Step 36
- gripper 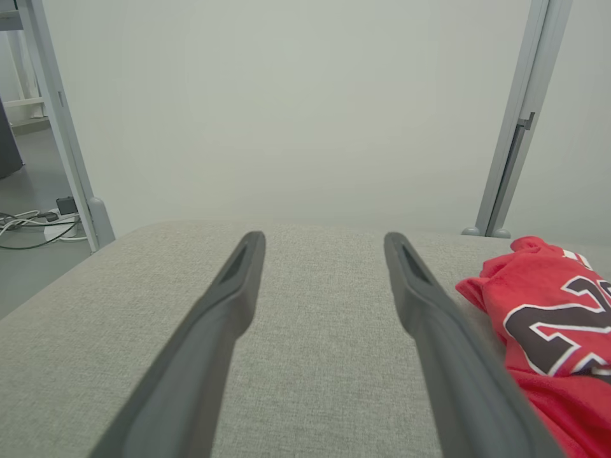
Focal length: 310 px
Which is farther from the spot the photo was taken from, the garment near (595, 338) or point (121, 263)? Point (121, 263)
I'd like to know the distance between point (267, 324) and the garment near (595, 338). 22.6 cm
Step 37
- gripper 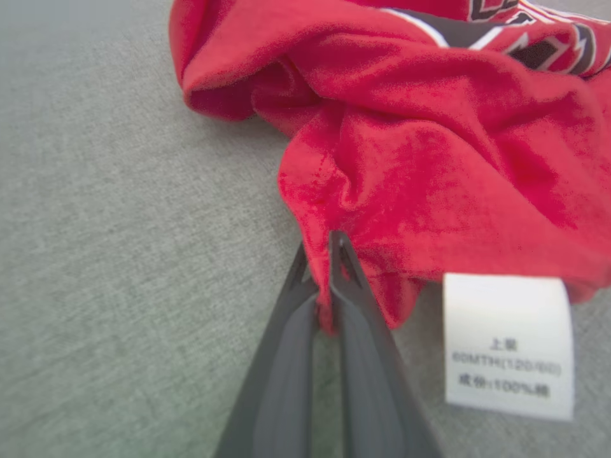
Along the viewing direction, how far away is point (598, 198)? 9.3 cm
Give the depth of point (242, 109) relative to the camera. 13.0 cm
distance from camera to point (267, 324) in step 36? 27.2 cm
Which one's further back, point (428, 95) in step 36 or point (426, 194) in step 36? Point (426, 194) in step 36
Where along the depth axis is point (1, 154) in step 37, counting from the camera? 13.1 cm
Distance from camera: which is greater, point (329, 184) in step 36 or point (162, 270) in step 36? Point (329, 184) in step 36
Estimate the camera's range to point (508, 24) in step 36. 49.9 cm
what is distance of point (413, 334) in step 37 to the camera 9.4 cm
